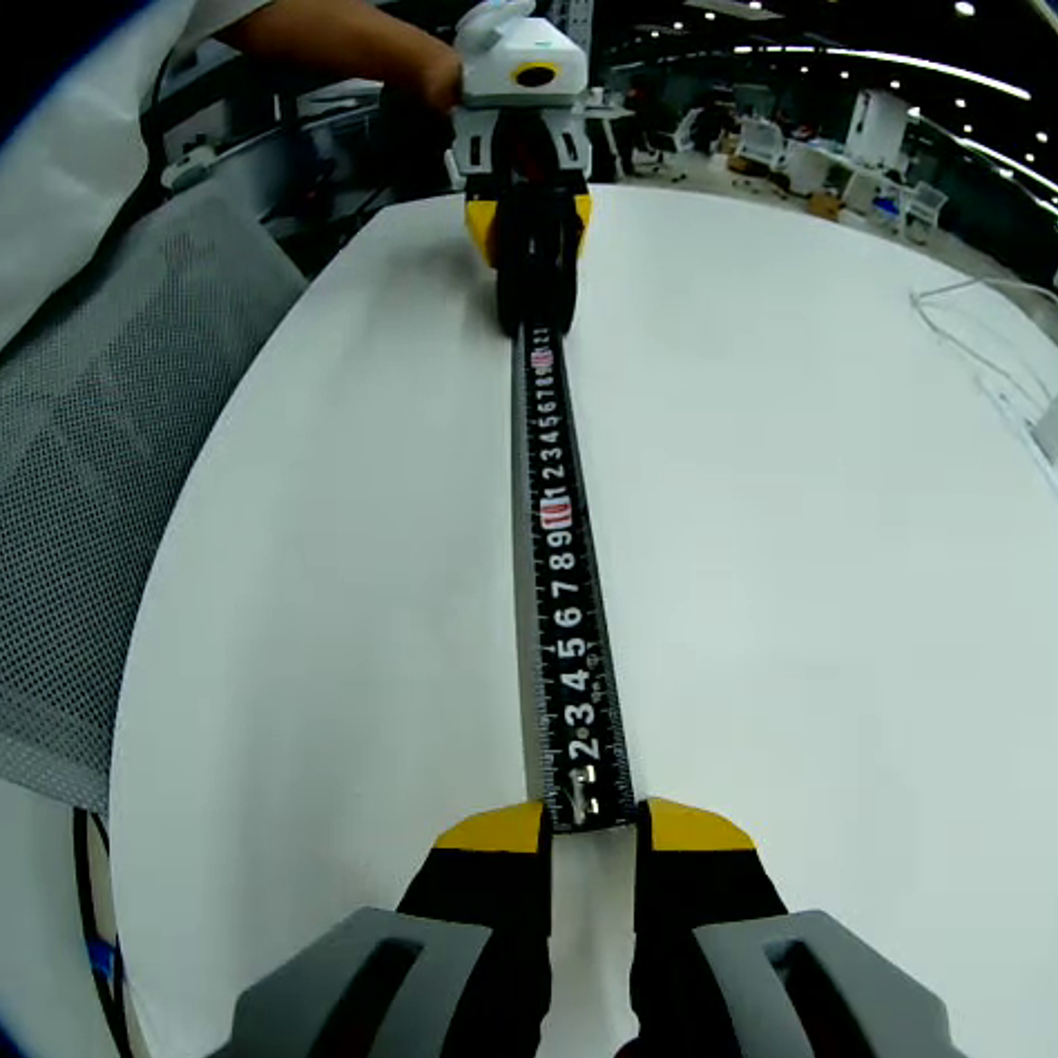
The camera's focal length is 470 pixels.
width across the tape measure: 0.9 inches
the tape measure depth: 4.6 inches
